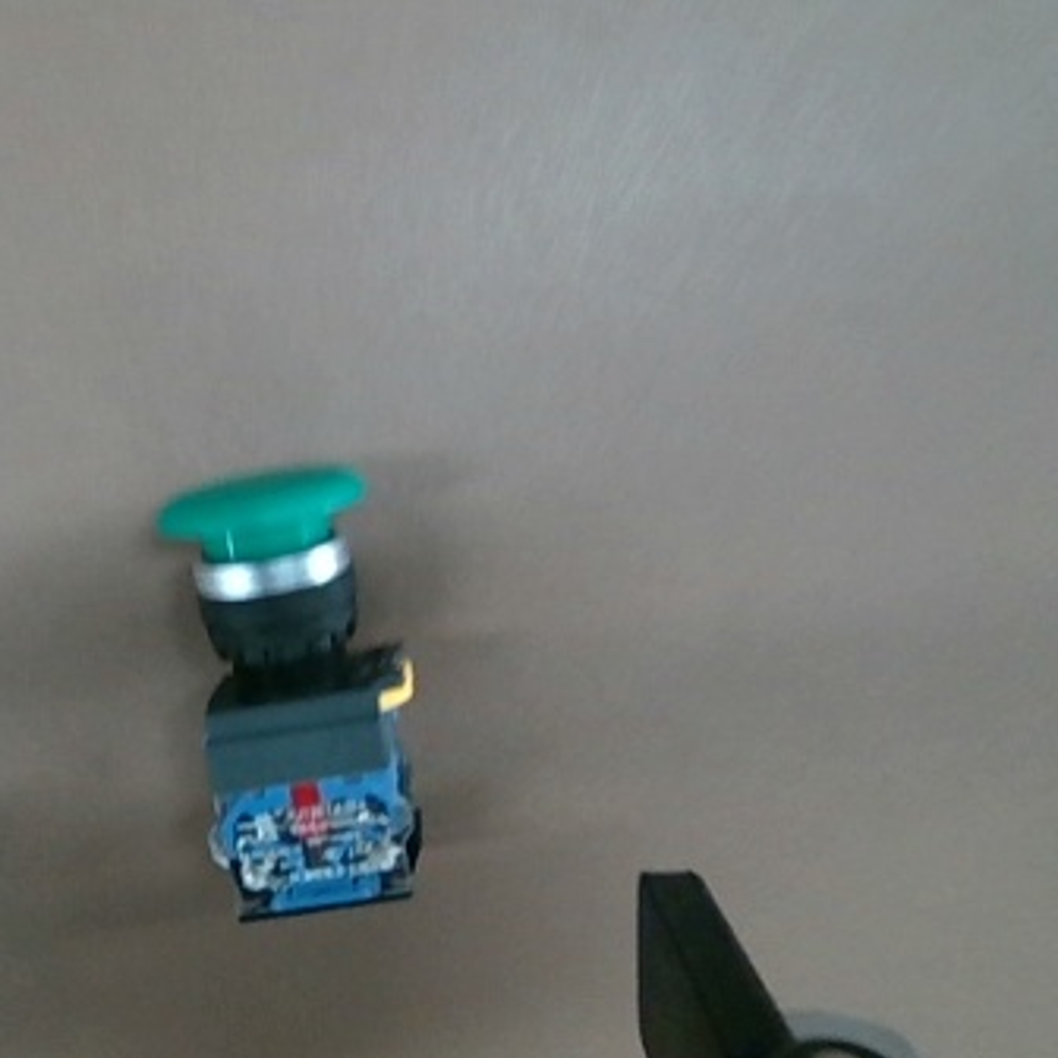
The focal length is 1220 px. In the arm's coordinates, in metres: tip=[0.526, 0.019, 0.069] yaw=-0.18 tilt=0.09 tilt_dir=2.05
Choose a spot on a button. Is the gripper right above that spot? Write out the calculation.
Button: at (294, 691)
Spot straight below the gripper: (313, 779)
Offset right in the image ≈ -0.003 m
Offset up in the image ≈ 0.015 m
Image right, in the arm's axes = (cos(yaw), sin(yaw)) = (cos(-0.18), sin(-0.18)) = (0.984, -0.179)
Image up, in the arm's axes = (-sin(yaw), cos(yaw)) = (0.179, 0.984)
Move = offset right * image right + offset up * image up = -0.003 * (0.984, -0.179) + 0.015 * (0.179, 0.984) = (0.000, 0.015) m
Goal = tip + move = (0.526, 0.019) + (0.000, 0.015) = (0.526, 0.034) m
Length of the move = sqrt(0.000^2 + 0.015^2) = 0.015 m
Lined up (within 0.02 m)? 0.015 < 0.02, so yes
